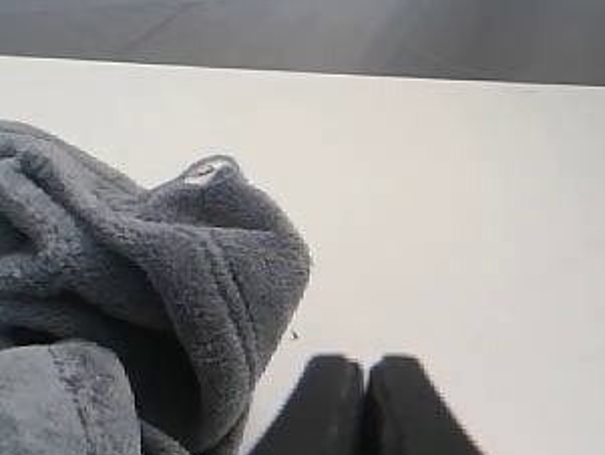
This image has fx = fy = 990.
### For the log: distance between the spot at column 21, row 103 and the towel seen at column 15, row 365 (centimeters)?
31.2

### Report the depth value at the towel seen at column 15, row 365. (Unit: centimeters)
23.5

### Estimate depth: the spot at column 127, row 399. (Unit: centimeters)
23.9

### What depth would a depth sensor at the camera report for the spot at column 226, row 262 (centimeters)?
27.7

### How much more depth does the spot at column 537, row 131 have than the spot at column 264, row 339 (centimeters)?
23.2

### Determine the distance from the spot at column 127, row 399 to the spot at column 282, row 345. (Unit: centimeters)
12.4

### Does the spot at column 21, row 103 lie beyond 30 cm of the camera? Return a boolean.
True

